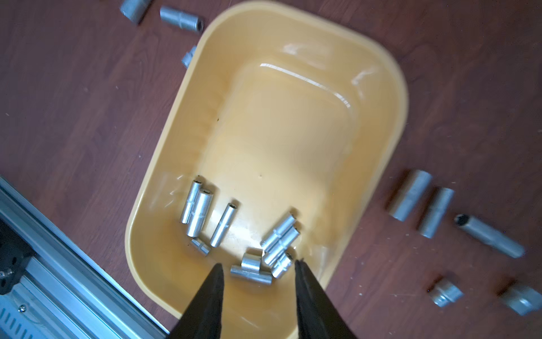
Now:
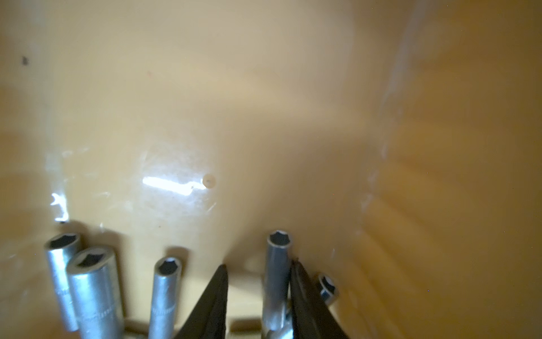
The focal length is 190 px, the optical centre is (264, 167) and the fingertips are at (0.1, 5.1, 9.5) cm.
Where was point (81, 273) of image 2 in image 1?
[203, 194]
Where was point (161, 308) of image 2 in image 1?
[224, 223]
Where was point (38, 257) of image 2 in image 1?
[187, 185]
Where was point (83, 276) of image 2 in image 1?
[203, 195]
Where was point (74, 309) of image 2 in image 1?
[192, 208]
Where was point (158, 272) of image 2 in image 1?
[229, 206]
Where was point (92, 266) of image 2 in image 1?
[206, 193]
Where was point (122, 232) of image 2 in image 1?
[218, 187]
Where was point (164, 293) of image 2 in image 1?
[228, 216]
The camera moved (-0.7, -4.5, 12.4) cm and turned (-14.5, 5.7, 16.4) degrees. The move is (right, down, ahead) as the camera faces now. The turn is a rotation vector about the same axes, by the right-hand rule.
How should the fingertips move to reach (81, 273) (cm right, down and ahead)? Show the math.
Same point in image 1: (203, 194)
Lens distortion: small
Corrected for the turn = (203, 194) rotated by (14.5, -5.7, -16.4) degrees = (186, 166)
Shift in y = 166 - 273 = -107 px
Pixels from centre = 166 - 167 = -1 px
Depth = (focal length * move down - pixels from centre * move ahead) / shift = (190 * (-4.5) - (-1) * 12.4) / (-107) = (-855 - (-12.4)) / (-107) = -842.6 / (-107) = 7.9 cm
Right of the camera: about -7.6 cm
Down from the camera: about 4.1 cm
From the fingertips = (right, down, depth) - fingertips = (-7.6, 4.1, 7.9) - (0.1, 5.1, 9.5) = (-7.7, -1.0, -1.6) cm
Would closing now pinch that exact spot? no
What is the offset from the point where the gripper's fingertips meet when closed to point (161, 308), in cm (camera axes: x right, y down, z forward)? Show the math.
Same point in image 1: (224, 223)
Lens distortion: small
Corrected for the turn = (224, 223) rotated by (14.5, -5.7, -16.4) degrees = (217, 186)
Shift in y = 186 - 308 = -122 px
Pixels from centre = 186 - 167 = 19 px
Depth = (focal length * move down - pixels from centre * move ahead) / shift = (190 * (-4.5) - 19 * 12.4) / (-122) = (-855 - 235.6) / (-122) = -1090.6 / (-122) = 8.9 cm
Right of the camera: about -4.8 cm
Down from the camera: about 6.2 cm
From the fingertips = (right, down, depth) - fingertips = (-4.8, 6.2, 8.9) - (0.1, 5.1, 9.5) = (-4.9, 1.1, -0.6) cm
Would closing now pinch that exact spot? maybe
